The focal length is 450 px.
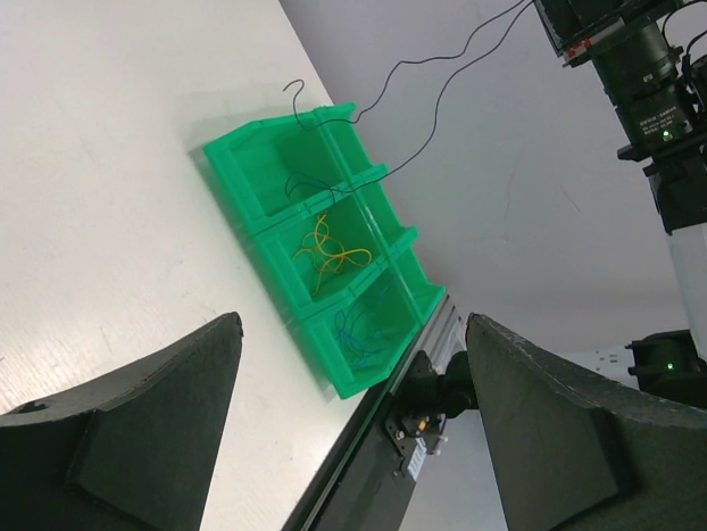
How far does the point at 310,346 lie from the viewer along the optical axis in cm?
60.3

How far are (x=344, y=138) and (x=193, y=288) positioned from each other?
431 mm

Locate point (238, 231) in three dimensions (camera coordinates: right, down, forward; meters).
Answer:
(-0.145, -0.043, 0.565)

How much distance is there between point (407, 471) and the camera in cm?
67.5

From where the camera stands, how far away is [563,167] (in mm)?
782

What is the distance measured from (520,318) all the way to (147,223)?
2.486 feet

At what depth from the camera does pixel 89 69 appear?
0.469 m

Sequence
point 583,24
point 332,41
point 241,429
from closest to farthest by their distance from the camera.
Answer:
point 583,24, point 241,429, point 332,41

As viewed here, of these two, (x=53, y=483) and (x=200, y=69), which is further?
(x=200, y=69)

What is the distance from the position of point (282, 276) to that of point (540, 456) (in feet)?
1.582

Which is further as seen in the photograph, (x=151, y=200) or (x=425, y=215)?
(x=425, y=215)

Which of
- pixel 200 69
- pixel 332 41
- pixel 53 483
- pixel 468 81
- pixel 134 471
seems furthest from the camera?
pixel 332 41

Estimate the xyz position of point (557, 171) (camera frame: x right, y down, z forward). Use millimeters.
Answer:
(364, -168, 790)

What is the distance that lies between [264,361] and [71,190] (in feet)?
0.885

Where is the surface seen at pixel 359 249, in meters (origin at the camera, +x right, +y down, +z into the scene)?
(0.010, -0.024, 0.682)

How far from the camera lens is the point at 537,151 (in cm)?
79.0

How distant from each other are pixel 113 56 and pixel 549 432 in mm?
579

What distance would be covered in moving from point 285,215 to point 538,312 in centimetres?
61.7

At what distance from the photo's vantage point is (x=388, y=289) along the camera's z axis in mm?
691

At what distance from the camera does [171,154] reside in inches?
20.49

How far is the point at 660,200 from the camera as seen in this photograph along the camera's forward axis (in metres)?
0.443

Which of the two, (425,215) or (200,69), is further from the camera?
(425,215)

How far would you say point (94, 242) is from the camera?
1.374 ft
